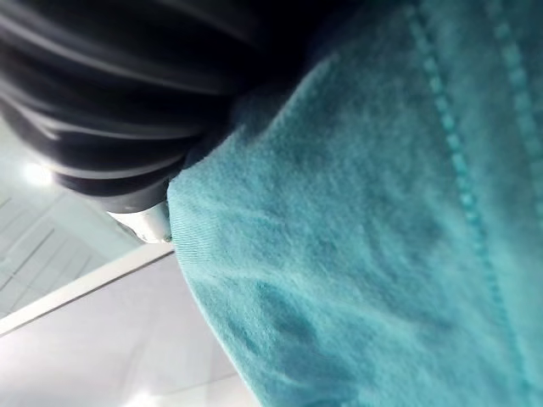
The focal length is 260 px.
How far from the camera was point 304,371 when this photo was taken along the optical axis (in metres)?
0.100

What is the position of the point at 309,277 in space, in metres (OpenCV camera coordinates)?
(0.011, 0.016, 0.064)

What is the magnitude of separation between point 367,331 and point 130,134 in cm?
7.8

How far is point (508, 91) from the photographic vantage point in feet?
0.130

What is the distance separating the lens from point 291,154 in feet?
0.179

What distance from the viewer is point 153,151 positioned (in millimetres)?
70

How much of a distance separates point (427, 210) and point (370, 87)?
0.98 inches

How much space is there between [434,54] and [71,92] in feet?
0.209

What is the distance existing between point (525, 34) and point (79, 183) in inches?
3.51

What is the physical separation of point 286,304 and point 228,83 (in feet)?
0.221

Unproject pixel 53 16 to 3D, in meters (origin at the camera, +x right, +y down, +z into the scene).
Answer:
(-0.025, -0.023, 0.030)

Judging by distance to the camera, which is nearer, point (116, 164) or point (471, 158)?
point (471, 158)

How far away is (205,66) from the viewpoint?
0.166 ft

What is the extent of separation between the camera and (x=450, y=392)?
6.4 centimetres

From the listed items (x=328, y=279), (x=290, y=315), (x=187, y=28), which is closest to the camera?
(x=187, y=28)

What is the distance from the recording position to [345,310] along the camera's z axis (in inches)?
2.59

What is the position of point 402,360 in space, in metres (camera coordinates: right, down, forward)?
(0.037, 0.039, 0.068)

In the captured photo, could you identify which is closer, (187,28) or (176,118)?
(187,28)

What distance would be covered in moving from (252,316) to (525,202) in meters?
0.079

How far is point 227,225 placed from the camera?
2.92 inches

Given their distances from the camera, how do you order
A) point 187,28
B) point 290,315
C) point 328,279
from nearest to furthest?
point 187,28, point 328,279, point 290,315

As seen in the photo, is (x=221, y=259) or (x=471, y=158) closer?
(x=471, y=158)

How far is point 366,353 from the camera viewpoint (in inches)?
3.06
